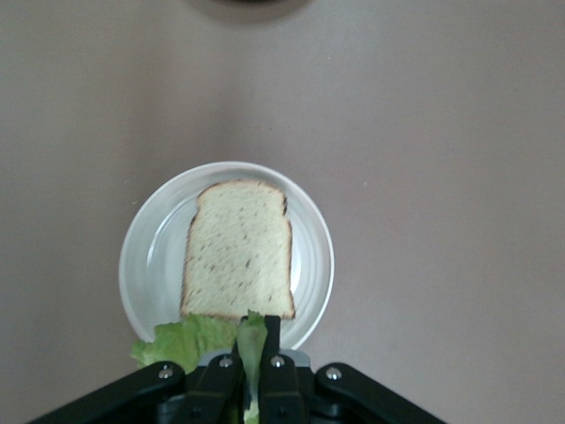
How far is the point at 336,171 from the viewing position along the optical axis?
365 mm

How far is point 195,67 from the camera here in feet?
1.264

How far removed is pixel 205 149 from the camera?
0.365m

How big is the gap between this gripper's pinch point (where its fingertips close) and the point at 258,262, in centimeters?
16.3

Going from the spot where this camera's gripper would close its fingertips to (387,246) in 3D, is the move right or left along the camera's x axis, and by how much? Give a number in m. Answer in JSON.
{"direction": "right", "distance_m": 0.117}

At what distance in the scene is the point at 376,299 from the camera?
33.9 centimetres

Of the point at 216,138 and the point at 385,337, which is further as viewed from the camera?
the point at 216,138

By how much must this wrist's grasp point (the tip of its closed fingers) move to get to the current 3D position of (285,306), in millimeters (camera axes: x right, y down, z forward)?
(12, 27, 156)

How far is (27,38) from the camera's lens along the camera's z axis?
1.262ft

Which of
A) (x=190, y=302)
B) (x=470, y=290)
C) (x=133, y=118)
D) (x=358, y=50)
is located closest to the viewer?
(x=190, y=302)

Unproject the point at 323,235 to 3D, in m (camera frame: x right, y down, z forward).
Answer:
(0.038, 0.021, 0.331)

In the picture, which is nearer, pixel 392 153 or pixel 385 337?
pixel 385 337

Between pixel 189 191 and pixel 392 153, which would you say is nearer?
pixel 189 191

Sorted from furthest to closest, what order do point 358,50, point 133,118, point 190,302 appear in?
1. point 358,50
2. point 133,118
3. point 190,302

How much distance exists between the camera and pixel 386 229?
35.5 centimetres

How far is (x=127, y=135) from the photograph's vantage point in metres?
0.365

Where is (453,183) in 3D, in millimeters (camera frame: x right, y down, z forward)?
(183, -33, 368)

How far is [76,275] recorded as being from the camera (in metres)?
0.332

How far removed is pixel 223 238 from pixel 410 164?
215 mm

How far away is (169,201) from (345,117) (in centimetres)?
21.0

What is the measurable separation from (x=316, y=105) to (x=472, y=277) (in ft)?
0.807

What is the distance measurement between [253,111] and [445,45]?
0.245 metres

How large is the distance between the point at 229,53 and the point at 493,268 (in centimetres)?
37.1

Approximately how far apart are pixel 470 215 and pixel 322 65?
0.233 m

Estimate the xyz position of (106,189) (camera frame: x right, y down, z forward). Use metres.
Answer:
(-0.184, -0.025, 0.351)

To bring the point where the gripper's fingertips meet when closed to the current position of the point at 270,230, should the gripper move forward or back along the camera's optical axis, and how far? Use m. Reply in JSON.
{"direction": "forward", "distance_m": 0.168}

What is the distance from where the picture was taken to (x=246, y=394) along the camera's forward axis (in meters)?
0.123
